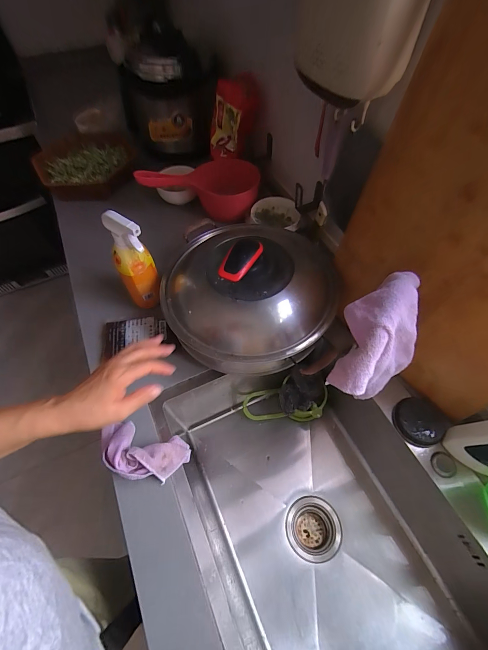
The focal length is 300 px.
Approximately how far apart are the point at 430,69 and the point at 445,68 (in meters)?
0.017

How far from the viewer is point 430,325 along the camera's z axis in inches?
19.36

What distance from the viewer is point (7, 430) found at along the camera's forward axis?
0.343 m

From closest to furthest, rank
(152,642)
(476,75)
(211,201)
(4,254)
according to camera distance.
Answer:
(476,75), (152,642), (211,201), (4,254)

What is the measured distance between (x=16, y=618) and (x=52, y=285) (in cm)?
194.4

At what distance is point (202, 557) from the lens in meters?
0.442

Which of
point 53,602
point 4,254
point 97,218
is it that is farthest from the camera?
point 4,254

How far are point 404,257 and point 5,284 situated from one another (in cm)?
186.3

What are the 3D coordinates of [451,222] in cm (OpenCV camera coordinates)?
(28.1, -13.9, 40.8)

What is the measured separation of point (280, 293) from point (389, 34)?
0.339 metres

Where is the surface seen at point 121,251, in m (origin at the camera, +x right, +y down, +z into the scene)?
(-0.222, -0.134, 0.545)

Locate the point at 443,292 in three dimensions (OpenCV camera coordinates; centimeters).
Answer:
(30.0, -4.9, 45.2)

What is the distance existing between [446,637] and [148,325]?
30.64 inches

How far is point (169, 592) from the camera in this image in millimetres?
422

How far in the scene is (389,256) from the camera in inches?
19.75

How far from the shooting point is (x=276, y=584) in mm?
562

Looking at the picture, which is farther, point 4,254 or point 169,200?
point 4,254

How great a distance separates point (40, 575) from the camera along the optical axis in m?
0.197

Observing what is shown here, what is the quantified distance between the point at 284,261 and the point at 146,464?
400mm

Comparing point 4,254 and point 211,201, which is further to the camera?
point 4,254

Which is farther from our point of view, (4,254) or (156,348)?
(4,254)

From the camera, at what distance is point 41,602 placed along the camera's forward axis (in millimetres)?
188

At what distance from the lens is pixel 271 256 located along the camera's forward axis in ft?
1.738
